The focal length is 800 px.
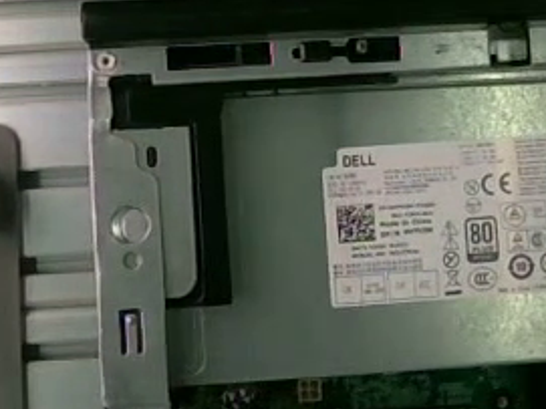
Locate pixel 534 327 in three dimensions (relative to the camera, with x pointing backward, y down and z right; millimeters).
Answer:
(-230, 32, 70)

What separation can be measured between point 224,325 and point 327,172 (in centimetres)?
4.9

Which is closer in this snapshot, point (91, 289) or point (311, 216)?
point (311, 216)

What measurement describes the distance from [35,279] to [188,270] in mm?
183

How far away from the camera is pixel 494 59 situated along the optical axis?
0.702 feet

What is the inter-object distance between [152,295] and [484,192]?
0.308 feet

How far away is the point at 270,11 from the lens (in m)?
0.20

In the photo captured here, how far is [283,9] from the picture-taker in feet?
0.66

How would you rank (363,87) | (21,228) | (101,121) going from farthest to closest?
(21,228) → (363,87) → (101,121)

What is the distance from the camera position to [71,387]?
0.37 m

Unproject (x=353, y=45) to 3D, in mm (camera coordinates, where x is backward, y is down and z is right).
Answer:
(-207, -41, 20)

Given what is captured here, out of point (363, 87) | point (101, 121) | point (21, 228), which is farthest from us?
point (21, 228)

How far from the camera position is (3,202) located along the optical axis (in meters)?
0.35

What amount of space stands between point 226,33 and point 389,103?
49 mm

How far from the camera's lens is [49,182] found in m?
0.36

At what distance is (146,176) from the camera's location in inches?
7.79

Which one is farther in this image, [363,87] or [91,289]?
[91,289]

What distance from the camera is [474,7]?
21.0 cm

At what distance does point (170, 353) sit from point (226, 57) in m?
0.08

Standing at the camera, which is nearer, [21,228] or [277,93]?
[277,93]

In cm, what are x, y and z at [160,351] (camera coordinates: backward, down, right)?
(-20.1, 3.6, -2.8)

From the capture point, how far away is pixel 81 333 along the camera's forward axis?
14.45 inches
